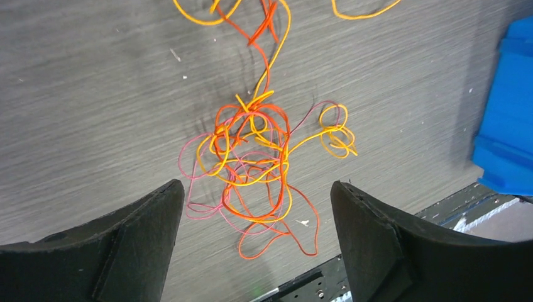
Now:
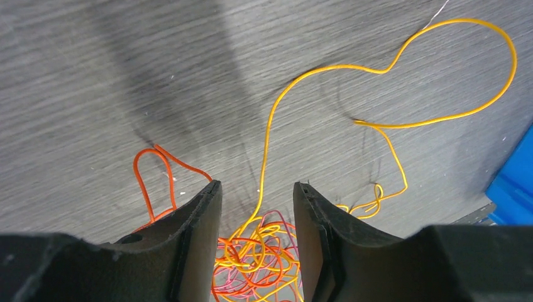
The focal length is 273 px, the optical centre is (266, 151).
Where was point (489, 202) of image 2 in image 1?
[479, 173]
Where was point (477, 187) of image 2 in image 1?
[461, 150]
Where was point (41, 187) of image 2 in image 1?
[78, 41]
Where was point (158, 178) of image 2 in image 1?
[166, 55]
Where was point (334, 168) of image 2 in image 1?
[314, 83]
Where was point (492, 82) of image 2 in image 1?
[439, 20]
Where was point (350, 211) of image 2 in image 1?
[336, 144]
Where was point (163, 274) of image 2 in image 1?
on the gripper
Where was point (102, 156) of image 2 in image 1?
[127, 21]
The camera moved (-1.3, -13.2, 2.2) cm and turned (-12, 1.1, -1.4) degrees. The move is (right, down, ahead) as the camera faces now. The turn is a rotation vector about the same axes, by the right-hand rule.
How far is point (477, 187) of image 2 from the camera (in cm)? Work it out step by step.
In image 1: (461, 150)
Lens distortion: small
With the camera's turn undone = (461, 150) rotated by (12, -1.1, 1.4) degrees = (458, 97)
Parallax in y = 97 - 187 = -90 px
Pixels from centre = 97 - 151 = -54 px
Depth = (focal length * move down - pixels from centre * move ahead) / parallax = (273 * (-13.2) - (-54) * 2.2) / (-90) = (-3603.6 - (-118.8)) / (-90) = -3484.8 / (-90) = 38.7 cm
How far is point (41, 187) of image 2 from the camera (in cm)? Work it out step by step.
In image 1: (78, 41)
Lens distortion: small
With the camera's turn undone = (78, 41) rotated by (12, -1.1, 1.4) degrees = (50, -41)
Parallax in y = -41 - 187 = -228 px
Pixels from centre = -41 - 151 = -192 px
Depth = (focal length * move down - pixels from centre * move ahead) / parallax = (273 * (-13.2) - (-192) * 2.2) / (-228) = (-3603.6 - (-422.4)) / (-228) = -3181.2 / (-228) = 14.0 cm
